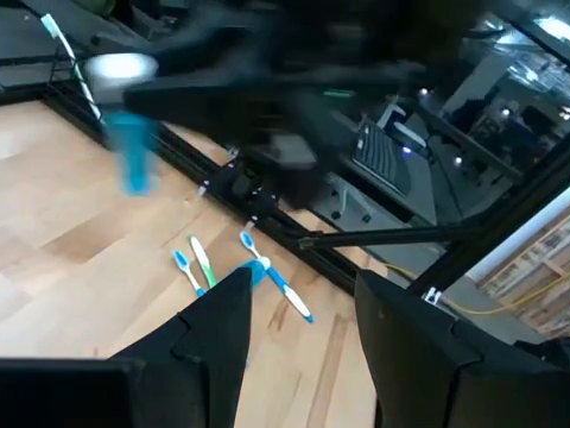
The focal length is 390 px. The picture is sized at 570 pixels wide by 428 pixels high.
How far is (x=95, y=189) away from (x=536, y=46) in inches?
136.47

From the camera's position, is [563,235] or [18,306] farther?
[563,235]

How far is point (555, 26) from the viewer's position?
2.971 m

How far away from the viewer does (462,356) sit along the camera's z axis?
62 mm

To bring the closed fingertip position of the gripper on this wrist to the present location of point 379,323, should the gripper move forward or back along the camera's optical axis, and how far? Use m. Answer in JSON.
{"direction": "back", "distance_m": 0.022}

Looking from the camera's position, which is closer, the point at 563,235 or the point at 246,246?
the point at 246,246

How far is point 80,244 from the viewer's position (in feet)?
1.521

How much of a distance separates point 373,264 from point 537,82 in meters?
3.034

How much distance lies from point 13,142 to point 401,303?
617mm

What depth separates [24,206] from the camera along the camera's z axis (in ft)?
1.504

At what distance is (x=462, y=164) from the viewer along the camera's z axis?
340.7 centimetres

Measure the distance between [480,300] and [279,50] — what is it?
3.459 metres

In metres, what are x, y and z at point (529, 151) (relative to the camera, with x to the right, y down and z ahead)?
(1.988, -0.509, 3.214)

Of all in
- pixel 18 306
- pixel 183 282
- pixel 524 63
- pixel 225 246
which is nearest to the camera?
pixel 18 306

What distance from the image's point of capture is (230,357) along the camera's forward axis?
75 mm

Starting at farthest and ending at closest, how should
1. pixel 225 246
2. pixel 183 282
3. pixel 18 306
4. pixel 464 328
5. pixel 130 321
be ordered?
pixel 225 246 > pixel 183 282 > pixel 130 321 > pixel 18 306 > pixel 464 328

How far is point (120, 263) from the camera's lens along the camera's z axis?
47.7 centimetres

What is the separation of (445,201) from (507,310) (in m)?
1.056

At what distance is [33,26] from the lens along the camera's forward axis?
2518mm

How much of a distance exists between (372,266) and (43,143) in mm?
646

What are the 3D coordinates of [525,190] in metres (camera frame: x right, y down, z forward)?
(0.339, -0.033, 0.556)

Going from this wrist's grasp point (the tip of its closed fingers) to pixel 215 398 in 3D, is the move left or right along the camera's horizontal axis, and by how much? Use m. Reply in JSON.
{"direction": "left", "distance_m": 0.017}

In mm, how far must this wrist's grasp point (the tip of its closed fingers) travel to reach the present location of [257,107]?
129

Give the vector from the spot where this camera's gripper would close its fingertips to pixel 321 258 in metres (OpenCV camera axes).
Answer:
(0.060, 0.062, 0.600)

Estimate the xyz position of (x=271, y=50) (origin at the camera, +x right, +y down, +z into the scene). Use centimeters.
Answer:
(-0.8, -9.1, 21.4)

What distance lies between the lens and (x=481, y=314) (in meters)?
3.028
